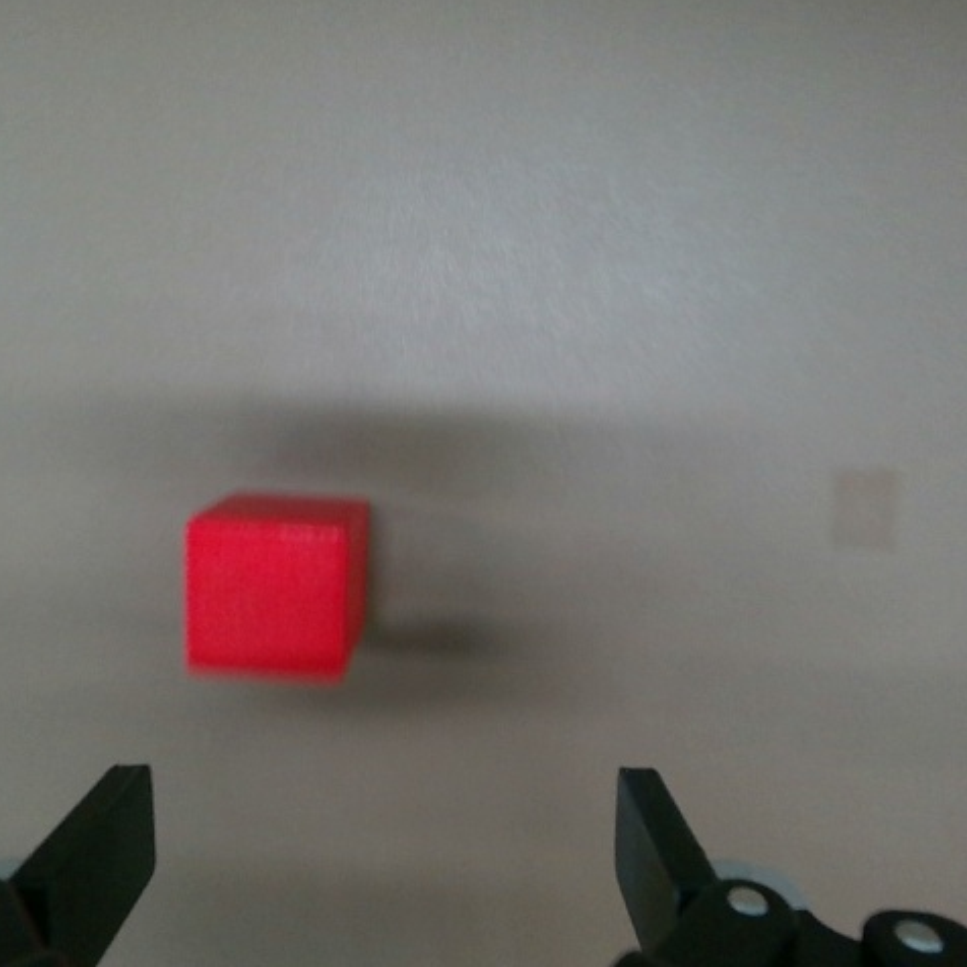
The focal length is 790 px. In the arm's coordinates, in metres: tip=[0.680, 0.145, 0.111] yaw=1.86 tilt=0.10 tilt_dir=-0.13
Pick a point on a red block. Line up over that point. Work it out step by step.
Red block: at (273, 586)
Where the gripper would land: (421, 602)
Offset right in the image ≈ -0.039 m
Offset up in the image ≈ 0.023 m
Image right, in the arm's axes = (cos(yaw), sin(yaw)) = (cos(1.86), sin(1.86)) = (-0.285, 0.958)
Image up, in the arm's axes = (-sin(yaw), cos(yaw)) = (-0.958, -0.285)
Move = offset right × image right + offset up × image up = -0.039 × (-0.285, 0.958) + 0.023 × (-0.958, -0.285) = (-0.011, -0.044) m
Target = tip + move = (0.680, 0.145) + (-0.011, -0.044) = (0.669, 0.101) m
Distance to move = √((-0.011)² + (-0.044)²) = 0.045 m
Lined up already (within 0.02 m)? 0.045 ≥ 0.02, so no
